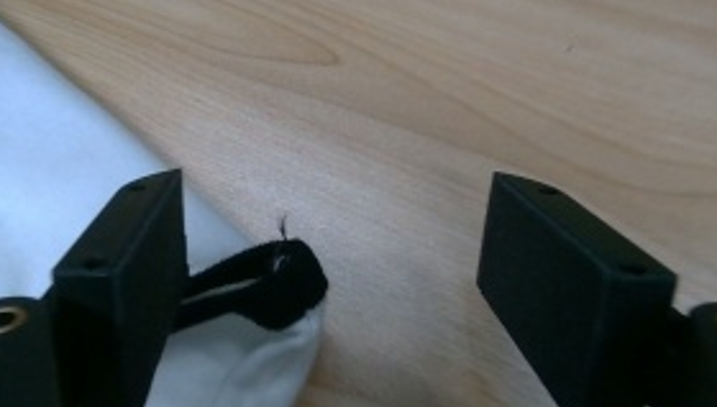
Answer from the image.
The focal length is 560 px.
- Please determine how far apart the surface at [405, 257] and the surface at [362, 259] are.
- 0.4 inches
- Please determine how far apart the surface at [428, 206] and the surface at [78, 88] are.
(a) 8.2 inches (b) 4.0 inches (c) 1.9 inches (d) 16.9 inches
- b
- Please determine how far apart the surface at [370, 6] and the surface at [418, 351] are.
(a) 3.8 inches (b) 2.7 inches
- a
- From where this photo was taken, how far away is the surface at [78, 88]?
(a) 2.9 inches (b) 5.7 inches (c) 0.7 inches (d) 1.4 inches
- b
